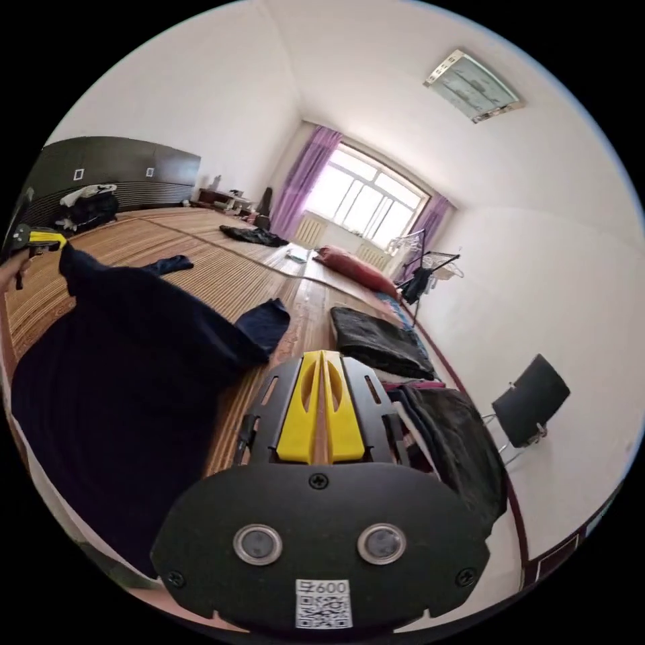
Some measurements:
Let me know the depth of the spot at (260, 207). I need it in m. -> approx. 3.622 metres
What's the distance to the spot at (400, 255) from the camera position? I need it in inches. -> approx. 124.9 inches
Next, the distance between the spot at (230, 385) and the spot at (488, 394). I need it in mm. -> approx. 2937 millimetres
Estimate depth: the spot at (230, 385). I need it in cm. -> approx. 36.6 centimetres
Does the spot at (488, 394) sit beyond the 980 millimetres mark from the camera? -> yep
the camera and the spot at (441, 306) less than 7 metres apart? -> yep
